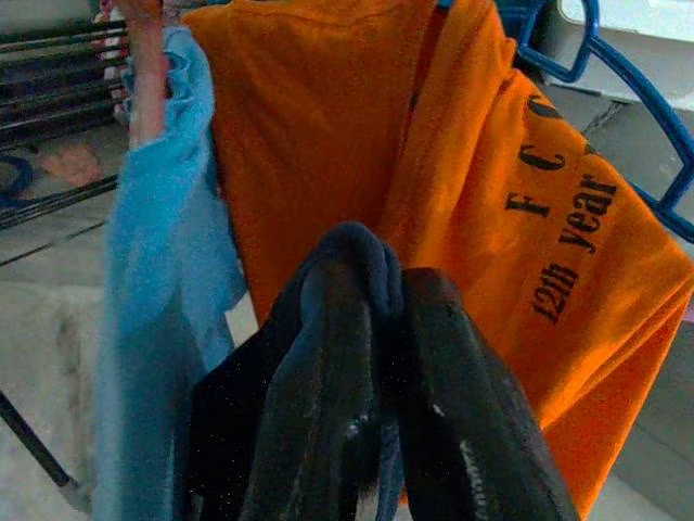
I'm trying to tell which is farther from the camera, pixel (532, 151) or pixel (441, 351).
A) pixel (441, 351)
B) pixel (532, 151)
B

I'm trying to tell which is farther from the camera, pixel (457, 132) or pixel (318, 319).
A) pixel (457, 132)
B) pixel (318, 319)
A

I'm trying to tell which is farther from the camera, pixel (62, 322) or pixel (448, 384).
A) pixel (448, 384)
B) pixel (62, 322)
B

